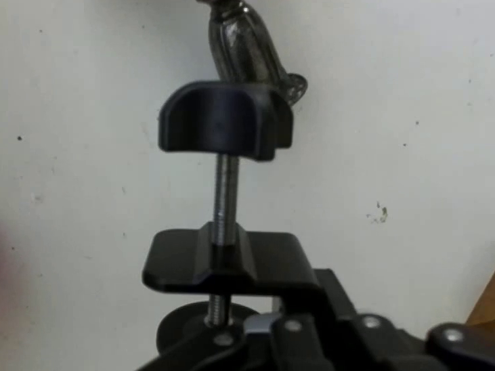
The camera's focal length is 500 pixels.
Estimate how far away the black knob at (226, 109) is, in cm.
12.5
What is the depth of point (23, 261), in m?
0.220
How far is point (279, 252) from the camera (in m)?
0.162
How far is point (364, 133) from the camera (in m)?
0.253
